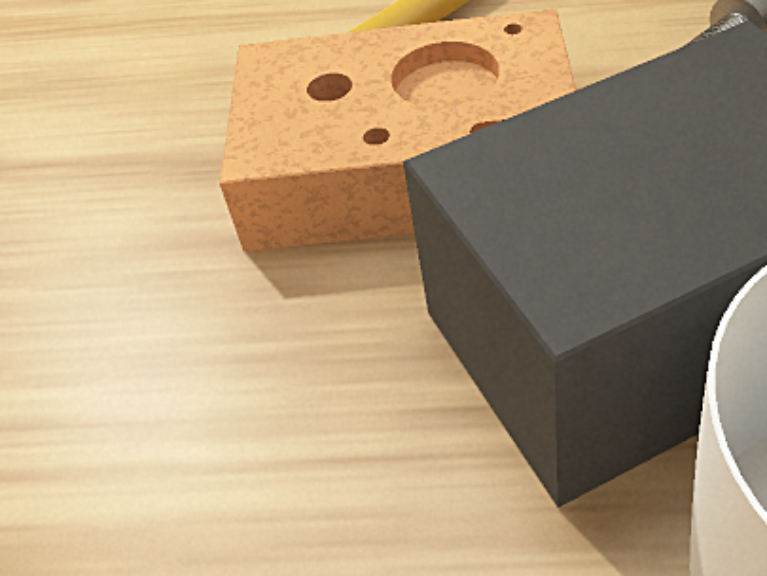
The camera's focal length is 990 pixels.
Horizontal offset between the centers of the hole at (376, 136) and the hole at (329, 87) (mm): 29
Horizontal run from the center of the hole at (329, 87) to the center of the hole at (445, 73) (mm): 35
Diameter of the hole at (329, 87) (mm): 14
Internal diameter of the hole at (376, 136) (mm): 8
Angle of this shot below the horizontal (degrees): 48
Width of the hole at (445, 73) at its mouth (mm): 33
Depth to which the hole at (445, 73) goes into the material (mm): 7
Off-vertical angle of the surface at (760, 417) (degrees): 3
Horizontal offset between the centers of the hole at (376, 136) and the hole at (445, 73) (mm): 33
